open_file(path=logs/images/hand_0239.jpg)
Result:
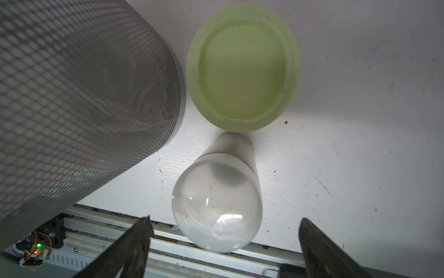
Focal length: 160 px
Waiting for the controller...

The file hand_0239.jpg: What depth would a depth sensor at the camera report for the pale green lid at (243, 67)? 11.5 cm
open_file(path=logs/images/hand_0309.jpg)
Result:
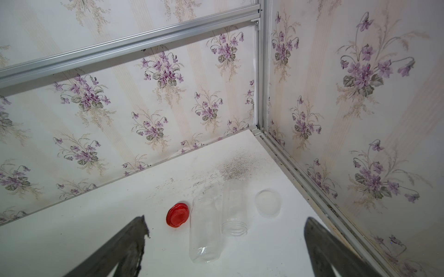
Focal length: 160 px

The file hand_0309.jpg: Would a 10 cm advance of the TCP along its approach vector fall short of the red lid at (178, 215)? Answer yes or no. Yes
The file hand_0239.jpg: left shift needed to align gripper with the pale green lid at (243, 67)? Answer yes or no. No
